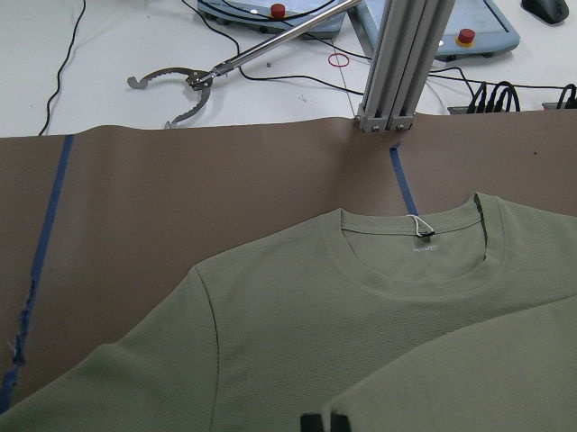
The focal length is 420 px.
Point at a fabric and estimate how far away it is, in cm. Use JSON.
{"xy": [289, 317], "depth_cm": 39.3}
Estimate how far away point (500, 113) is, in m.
0.575
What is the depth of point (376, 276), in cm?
42.1
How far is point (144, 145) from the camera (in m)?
0.514
